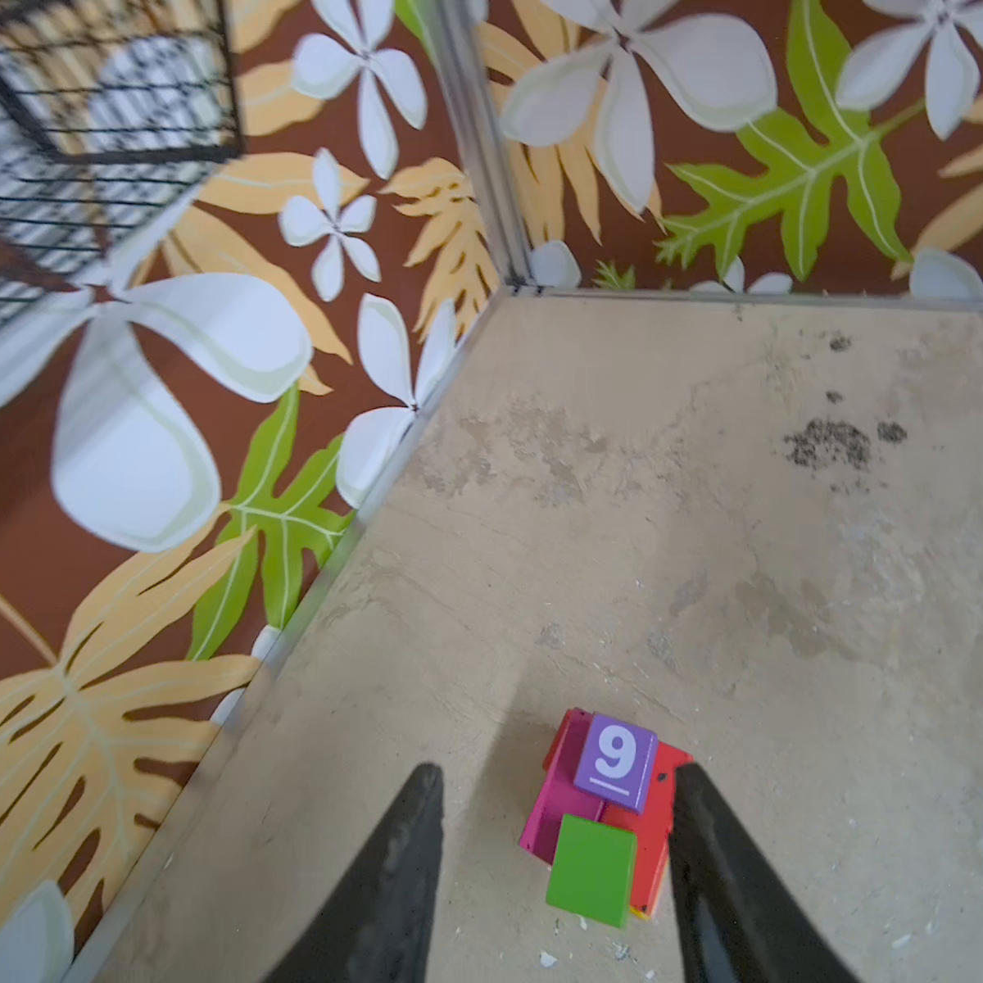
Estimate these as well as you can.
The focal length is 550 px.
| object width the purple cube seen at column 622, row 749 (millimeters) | 29 |
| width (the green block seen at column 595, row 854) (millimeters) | 31 |
